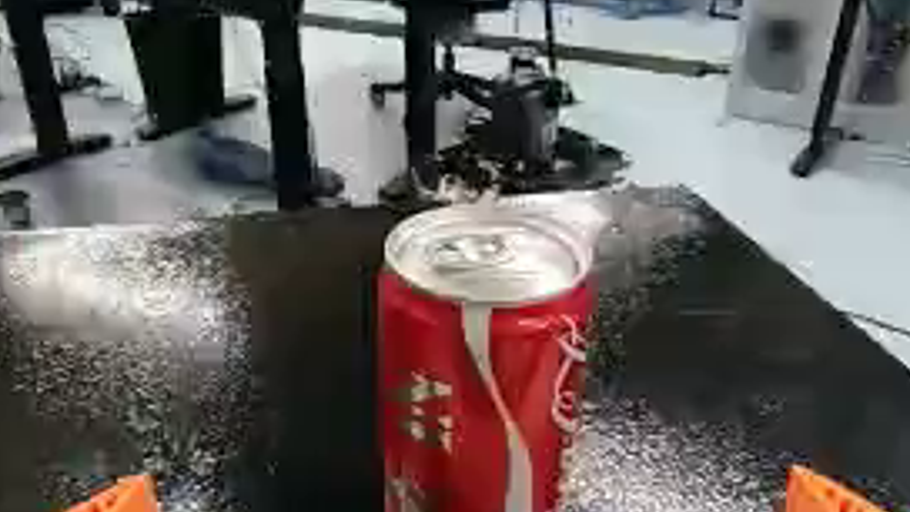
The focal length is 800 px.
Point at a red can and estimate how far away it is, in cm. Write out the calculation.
Position in the image: (460, 440)
Endpoints: (379, 396), (577, 396)
Span in the image = 577 - 379 = 198 px
True span: about 5.2 cm
Distance from the camera = focal length * true span / span in the image = 800 * 5.2 / 198 = 21.0 cm
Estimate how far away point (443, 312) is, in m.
0.188
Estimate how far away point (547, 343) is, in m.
0.193
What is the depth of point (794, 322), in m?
0.383
